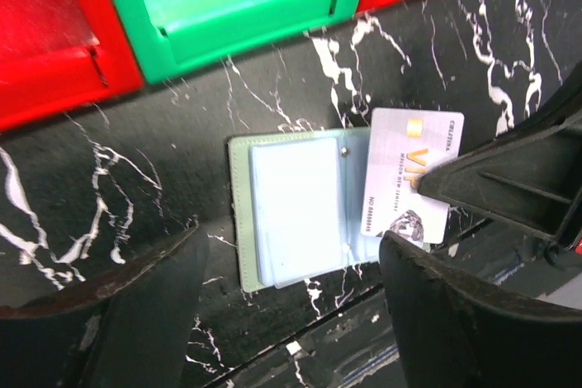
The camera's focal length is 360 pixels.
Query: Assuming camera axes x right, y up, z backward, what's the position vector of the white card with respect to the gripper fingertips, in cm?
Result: (7.5, 5.3, -6.8)
